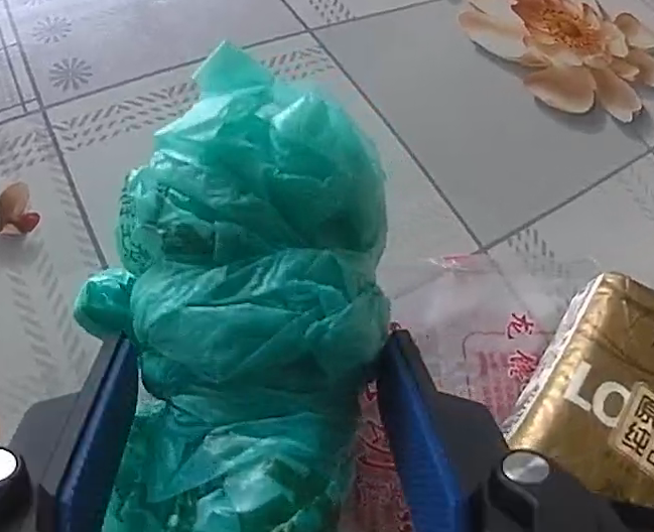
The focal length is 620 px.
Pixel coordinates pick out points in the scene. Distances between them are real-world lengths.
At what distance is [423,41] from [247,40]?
0.223 ft

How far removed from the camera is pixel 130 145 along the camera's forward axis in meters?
0.175

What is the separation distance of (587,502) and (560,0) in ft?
0.846

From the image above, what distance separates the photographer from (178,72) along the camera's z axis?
19.4 centimetres

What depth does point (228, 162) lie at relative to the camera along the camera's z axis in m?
0.106

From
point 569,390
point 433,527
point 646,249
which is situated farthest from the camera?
point 646,249

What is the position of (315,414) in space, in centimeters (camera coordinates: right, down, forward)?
(-0.2, 2.5, 10.2)

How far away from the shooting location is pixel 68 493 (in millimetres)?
71

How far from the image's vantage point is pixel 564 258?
0.186 metres

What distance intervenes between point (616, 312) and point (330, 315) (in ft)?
0.255

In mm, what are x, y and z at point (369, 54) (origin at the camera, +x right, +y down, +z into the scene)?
(16, -75, 214)

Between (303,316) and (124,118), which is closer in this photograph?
(303,316)

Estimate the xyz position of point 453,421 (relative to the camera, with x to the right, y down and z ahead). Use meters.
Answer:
(0.020, 0.024, 0.094)

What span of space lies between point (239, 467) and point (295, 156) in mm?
54

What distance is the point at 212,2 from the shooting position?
21.4 centimetres

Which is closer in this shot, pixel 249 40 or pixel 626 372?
pixel 626 372

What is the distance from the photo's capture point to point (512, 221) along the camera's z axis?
18.9 cm

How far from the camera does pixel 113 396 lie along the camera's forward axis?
0.306ft

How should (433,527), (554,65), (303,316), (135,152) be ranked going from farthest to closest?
(554,65) > (135,152) > (303,316) > (433,527)

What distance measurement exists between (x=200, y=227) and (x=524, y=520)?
0.227 feet

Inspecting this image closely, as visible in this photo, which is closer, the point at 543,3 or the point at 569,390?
the point at 569,390

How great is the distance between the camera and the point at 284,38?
0.211 metres

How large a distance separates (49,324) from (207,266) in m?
0.064
